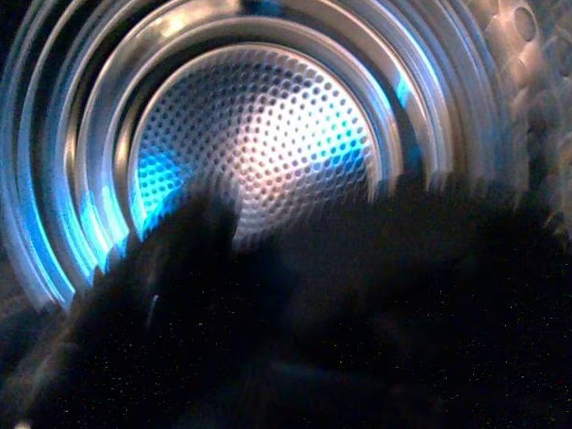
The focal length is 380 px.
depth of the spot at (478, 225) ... 92 millimeters
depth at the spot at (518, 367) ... 63 millimeters
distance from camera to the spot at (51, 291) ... 458 millimeters
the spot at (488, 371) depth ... 63 millimeters
